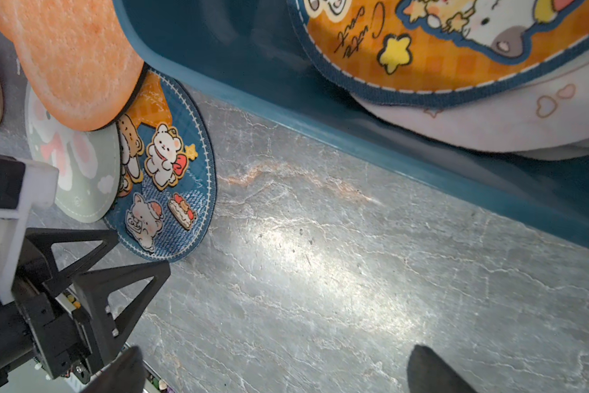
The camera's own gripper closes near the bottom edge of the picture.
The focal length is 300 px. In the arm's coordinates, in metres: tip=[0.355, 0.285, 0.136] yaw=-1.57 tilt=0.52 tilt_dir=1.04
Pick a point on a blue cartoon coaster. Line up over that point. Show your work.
Blue cartoon coaster: at (161, 211)
Spot straight below the gripper: (354, 242)
Error right in the image ≈ -0.179 m
Error up in the image ≈ -0.001 m
Image right, in the arm's axes = (cos(yaw), sin(yaw)) = (cos(-1.57), sin(-1.57)) = (0.001, -1.000)
Image up, in the arm's axes = (-sin(yaw), cos(yaw)) = (1.000, 0.001)
Move = error right × image right + error up × image up = -0.179 × (0.001, -1.000) + (-0.001) × (1.000, 0.001) = (-0.001, 0.179) m
Goal = tip + move = (0.355, 0.285) + (-0.001, 0.179) = (0.354, 0.464) m
Distance to move = √((-0.001)² + 0.179²) = 0.179 m
Lined up before moving (within 0.02 m)? 0.179 ≥ 0.02, so no
